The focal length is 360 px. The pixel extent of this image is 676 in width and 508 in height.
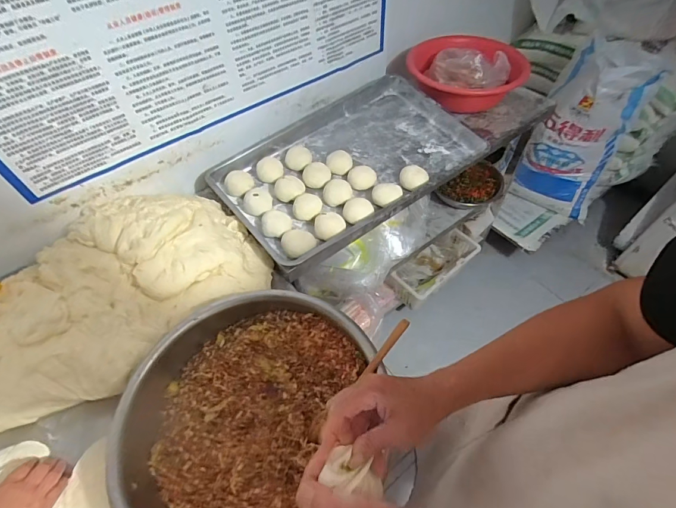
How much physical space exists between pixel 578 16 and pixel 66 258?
75.79 inches

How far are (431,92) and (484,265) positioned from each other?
1.04 meters

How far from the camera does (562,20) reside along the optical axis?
56.18 inches

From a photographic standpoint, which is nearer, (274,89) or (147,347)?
(147,347)

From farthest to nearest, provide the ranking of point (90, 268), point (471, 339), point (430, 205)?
point (471, 339)
point (430, 205)
point (90, 268)

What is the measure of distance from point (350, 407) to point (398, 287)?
110.5 cm

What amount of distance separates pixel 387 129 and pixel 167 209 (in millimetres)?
643

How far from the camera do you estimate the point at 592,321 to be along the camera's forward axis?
35.9 centimetres

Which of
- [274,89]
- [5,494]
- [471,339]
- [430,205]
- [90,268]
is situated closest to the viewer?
[5,494]

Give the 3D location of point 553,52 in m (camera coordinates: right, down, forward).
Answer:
(0.944, -0.886, 1.576)

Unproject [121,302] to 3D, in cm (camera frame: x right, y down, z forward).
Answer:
(-39.2, 8.7, 65.3)

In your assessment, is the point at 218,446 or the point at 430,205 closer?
the point at 218,446

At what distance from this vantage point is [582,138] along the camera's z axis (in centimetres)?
137.8

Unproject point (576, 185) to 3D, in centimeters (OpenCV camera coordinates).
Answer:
(104.9, -30.0, 157.9)

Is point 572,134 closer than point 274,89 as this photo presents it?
No

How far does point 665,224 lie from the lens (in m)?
1.44

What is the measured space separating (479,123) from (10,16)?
3.534 ft

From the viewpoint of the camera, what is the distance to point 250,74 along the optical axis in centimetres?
89.6

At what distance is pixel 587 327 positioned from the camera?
361mm

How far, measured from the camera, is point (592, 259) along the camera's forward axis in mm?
1901

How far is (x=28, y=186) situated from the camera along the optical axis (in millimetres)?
741

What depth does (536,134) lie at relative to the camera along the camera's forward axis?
5.262 ft

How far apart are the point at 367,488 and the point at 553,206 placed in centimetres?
170.0
